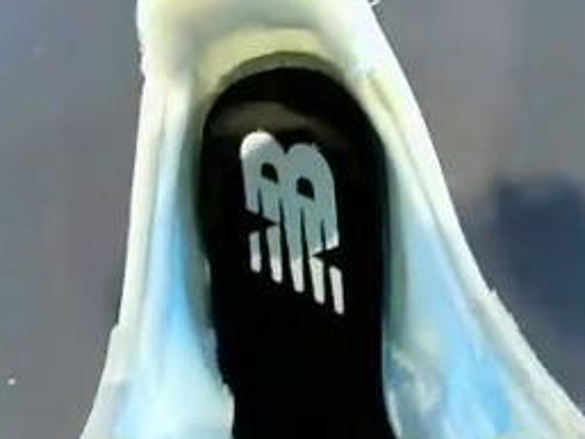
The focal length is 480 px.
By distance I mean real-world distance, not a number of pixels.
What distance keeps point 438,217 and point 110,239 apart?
0.476ft

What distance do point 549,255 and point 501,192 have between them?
0.117 feet

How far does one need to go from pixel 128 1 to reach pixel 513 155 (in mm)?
191

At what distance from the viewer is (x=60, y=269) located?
0.662 feet

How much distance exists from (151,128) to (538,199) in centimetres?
16.0

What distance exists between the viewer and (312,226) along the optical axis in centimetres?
15.1

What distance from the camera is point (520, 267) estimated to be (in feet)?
0.619

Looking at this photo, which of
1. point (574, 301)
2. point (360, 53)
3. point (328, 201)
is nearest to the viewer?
point (360, 53)

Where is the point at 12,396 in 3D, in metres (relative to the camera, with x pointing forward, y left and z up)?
(0.200, 0.142, -0.085)

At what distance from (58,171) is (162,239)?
0.378 feet

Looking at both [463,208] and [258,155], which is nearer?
[258,155]

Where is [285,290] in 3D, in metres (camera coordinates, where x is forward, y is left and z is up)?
(0.154, 0.002, -0.023)

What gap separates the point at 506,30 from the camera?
19.5cm

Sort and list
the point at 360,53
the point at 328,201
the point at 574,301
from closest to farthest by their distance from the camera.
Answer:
the point at 360,53 < the point at 328,201 < the point at 574,301

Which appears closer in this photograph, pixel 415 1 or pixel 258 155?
pixel 258 155

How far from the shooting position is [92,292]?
20.0cm

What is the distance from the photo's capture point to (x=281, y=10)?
3.67 inches

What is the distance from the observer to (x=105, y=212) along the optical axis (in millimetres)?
202

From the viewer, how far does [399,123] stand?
0.355 feet

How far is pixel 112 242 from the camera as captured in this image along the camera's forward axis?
20.1 cm

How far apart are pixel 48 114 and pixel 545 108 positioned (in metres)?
0.229

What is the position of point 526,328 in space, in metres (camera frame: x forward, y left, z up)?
(0.187, -0.102, -0.046)

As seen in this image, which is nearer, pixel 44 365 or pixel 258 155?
pixel 258 155
